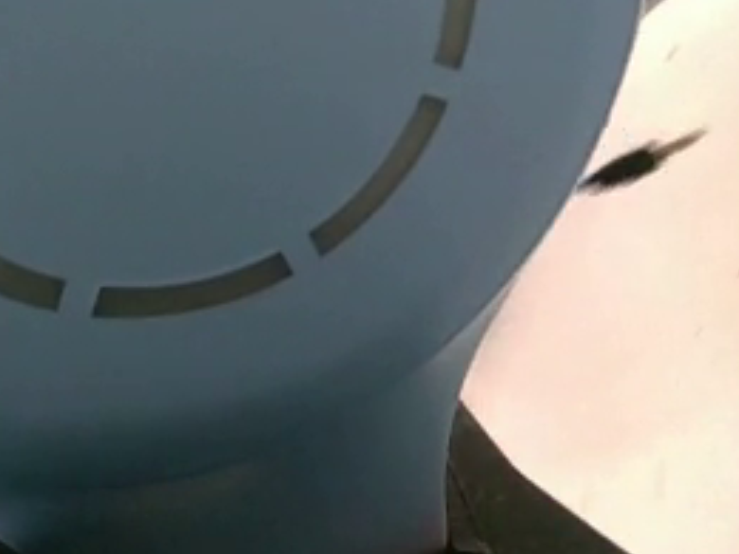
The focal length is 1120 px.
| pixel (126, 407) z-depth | 0.075 m |
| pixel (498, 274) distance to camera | 0.082 m |
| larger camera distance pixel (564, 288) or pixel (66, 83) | pixel (564, 288) |
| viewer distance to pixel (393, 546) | 0.092 m |
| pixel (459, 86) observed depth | 0.075 m |
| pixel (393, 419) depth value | 0.085 m |
